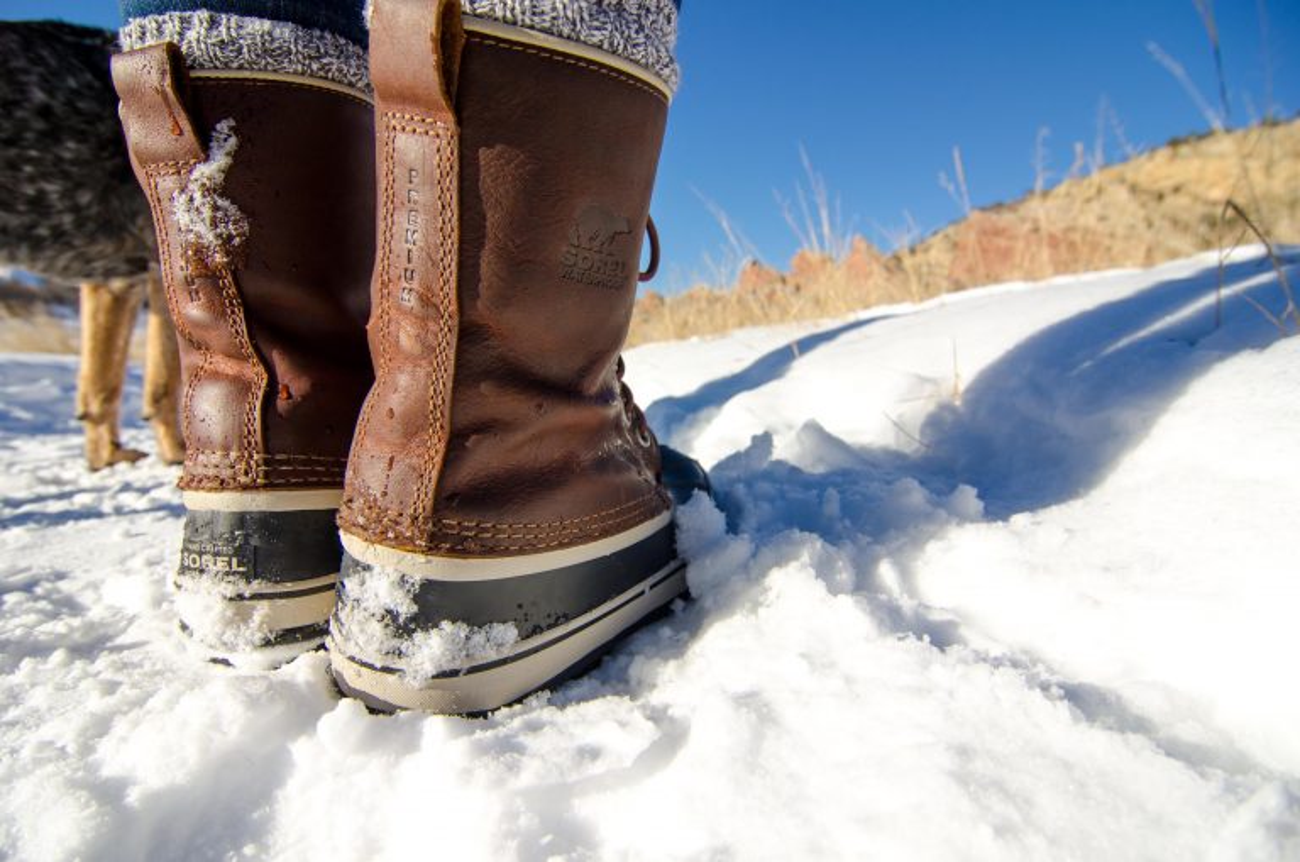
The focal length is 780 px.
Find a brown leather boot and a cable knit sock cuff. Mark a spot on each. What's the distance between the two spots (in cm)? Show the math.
Brown leather boot: at (256, 329), depth ≈ 35.6 cm
Cable knit sock cuff: at (253, 46), depth ≈ 34.3 cm
Offset in the image plane ≈ 12.3 cm
Depth offset = 35.6 - 34.3 = 1.3 cm
Total distance = √(offset in the image plane² + depth offset²) = √(12.3² + 1.3²) = 12.4 cm
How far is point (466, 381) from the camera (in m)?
0.302
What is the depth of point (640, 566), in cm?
35.8
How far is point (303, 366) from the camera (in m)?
0.367
